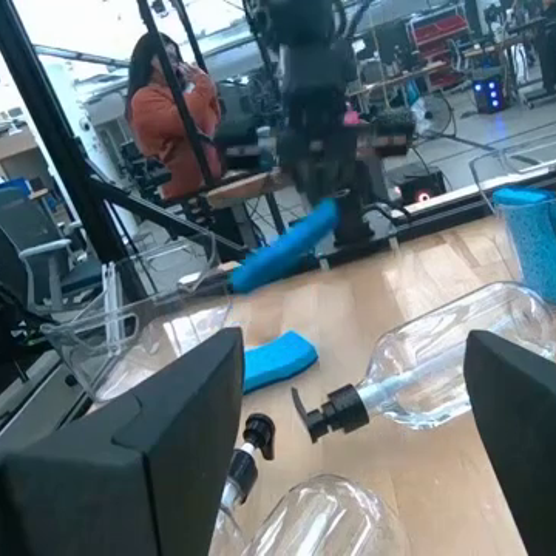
How far does the TCP still need to travel forward to reach the level of the bottle seen at (411, 391)? Use inches. Just the number.
Answer:
8.1
I need to line up with the bottle seen at (411, 391). How far sideways? Use inches. Just the number. Use signs: + is right.
Answer:
2.5
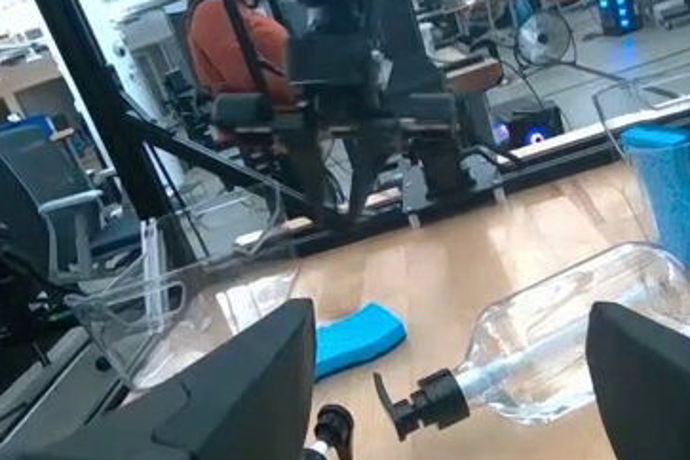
How far does the TCP still need to travel forward to reach the level of the bottle seen at (521, 377)? Use inches. Just the number.
Answer:
8.1
I need to line up with the bottle seen at (521, 377). How far sideways? Use inches. Just the number. Count right as positive.
Answer:
2.5
